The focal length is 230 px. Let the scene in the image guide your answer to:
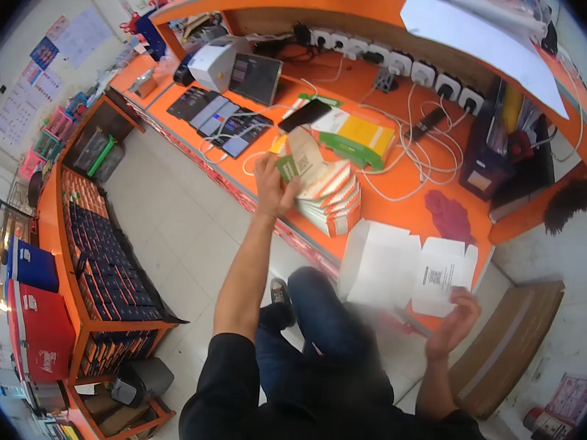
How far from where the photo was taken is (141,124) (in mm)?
2009

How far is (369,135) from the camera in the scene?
546mm

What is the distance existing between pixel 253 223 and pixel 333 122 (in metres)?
0.36

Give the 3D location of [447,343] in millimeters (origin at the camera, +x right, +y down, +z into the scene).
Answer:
(239, 190, 248)

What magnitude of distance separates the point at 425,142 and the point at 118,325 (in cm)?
157.7

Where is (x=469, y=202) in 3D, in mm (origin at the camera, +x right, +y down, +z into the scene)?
(449, -47, 444)

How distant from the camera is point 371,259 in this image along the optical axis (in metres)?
0.47

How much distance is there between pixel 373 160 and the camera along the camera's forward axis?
52.9cm

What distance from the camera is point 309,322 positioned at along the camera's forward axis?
0.59 meters

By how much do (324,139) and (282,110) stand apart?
197mm

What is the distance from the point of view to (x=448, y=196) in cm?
46.3

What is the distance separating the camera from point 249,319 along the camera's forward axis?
0.34 metres

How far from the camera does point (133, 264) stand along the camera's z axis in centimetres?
140.4

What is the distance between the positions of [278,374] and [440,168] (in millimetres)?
721

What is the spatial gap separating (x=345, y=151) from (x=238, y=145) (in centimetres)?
31.0

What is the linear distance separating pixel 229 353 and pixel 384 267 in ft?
1.18

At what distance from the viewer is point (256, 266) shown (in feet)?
1.34

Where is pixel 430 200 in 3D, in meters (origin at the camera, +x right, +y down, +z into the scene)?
(0.335, -0.050, 0.477)
